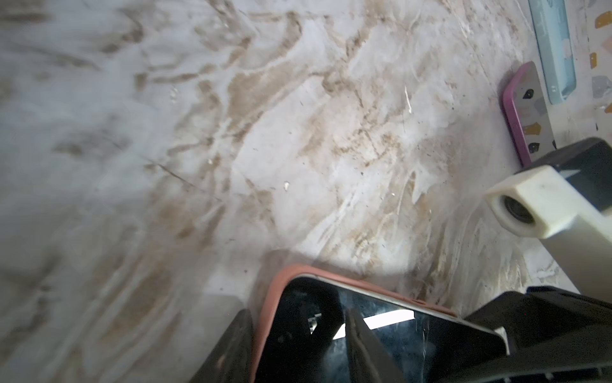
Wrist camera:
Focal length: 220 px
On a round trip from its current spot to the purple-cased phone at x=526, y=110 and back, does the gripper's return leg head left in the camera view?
yes
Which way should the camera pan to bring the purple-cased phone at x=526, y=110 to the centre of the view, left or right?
right
